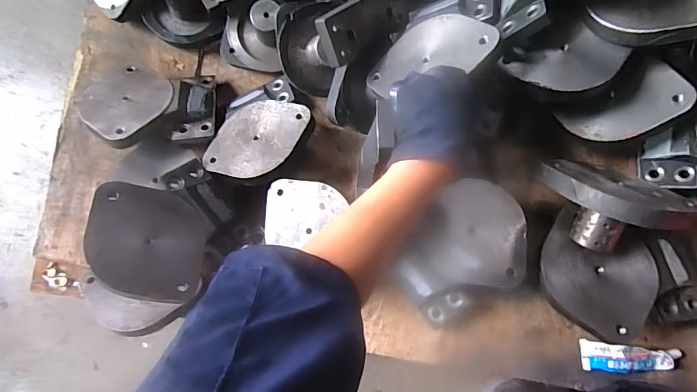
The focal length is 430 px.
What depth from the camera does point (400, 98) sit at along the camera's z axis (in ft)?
1.422

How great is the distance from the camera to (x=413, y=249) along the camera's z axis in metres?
0.590

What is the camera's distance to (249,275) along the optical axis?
0.971 ft

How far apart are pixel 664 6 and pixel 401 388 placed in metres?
0.661

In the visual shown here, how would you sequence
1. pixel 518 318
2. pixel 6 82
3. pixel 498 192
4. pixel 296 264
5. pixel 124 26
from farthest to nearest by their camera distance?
pixel 6 82
pixel 124 26
pixel 518 318
pixel 498 192
pixel 296 264

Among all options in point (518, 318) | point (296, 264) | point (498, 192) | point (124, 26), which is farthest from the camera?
point (124, 26)

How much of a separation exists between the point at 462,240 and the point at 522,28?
26.8cm

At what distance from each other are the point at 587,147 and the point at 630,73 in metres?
0.104

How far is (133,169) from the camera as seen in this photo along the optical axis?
1.994ft

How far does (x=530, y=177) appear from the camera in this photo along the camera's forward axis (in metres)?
0.621

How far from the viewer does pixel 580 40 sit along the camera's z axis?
0.520m

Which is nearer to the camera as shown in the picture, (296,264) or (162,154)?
(296,264)

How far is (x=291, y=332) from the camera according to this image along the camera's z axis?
249 millimetres

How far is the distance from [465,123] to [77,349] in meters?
0.778

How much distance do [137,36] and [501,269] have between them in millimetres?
673

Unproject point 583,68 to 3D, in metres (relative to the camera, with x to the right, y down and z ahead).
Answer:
(0.277, -0.150, 0.505)

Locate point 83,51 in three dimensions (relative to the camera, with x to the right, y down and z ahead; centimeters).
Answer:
(-43.3, -23.5, 69.9)

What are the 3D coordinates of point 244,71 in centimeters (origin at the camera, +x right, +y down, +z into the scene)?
(-17.6, -21.1, 72.2)

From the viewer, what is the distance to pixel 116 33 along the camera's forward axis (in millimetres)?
706

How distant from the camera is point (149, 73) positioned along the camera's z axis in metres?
0.667

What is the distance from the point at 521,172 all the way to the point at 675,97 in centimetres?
19.7

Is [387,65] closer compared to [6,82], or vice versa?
[387,65]

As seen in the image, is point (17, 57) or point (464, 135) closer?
point (464, 135)
